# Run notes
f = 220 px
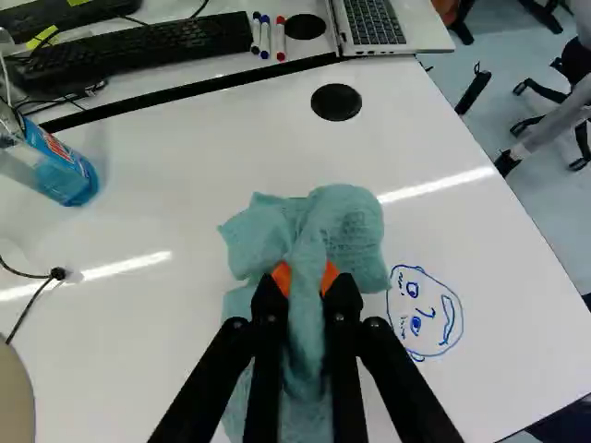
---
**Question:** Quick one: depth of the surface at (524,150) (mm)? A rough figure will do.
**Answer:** 1128 millimetres

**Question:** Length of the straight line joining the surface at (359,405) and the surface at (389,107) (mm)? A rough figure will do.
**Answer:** 433 millimetres

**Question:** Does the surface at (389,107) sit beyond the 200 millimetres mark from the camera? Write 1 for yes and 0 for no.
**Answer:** 1

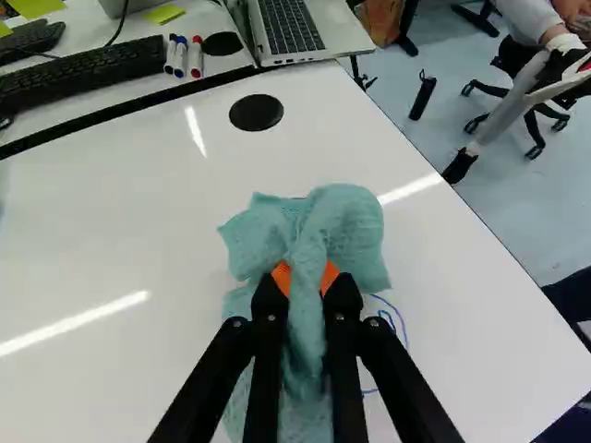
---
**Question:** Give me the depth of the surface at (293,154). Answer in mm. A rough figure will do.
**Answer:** 328 millimetres

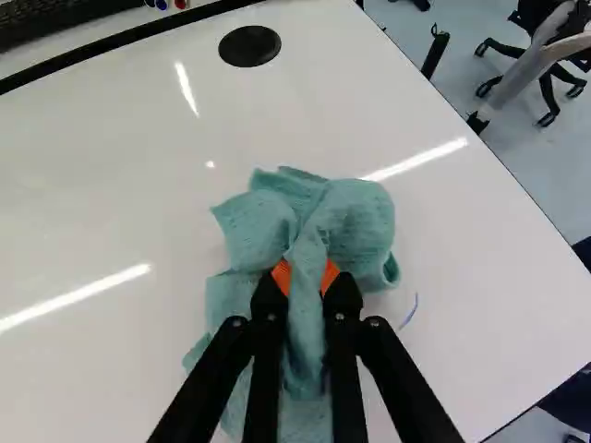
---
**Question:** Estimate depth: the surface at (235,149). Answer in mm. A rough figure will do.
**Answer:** 257 millimetres

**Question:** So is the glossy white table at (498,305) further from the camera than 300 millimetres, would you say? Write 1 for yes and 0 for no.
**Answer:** 0

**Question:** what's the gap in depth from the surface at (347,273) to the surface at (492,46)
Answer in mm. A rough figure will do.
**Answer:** 1247 millimetres

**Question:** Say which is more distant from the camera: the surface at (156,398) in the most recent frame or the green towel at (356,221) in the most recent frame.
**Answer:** the surface at (156,398) in the most recent frame

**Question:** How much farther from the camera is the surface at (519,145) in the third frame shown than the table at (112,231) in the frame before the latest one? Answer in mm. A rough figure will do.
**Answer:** 947 millimetres

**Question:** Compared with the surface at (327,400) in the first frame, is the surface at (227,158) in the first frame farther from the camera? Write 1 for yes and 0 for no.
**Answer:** 1

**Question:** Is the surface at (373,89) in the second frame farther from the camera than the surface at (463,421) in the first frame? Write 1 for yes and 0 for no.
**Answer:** 1

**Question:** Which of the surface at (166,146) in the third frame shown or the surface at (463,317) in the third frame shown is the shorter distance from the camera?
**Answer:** the surface at (463,317) in the third frame shown

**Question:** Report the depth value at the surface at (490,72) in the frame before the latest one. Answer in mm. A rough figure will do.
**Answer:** 1720 millimetres

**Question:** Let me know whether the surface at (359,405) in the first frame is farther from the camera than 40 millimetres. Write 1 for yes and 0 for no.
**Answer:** 1

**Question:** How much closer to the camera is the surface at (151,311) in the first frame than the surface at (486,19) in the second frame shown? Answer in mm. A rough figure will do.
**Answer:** 1700 millimetres

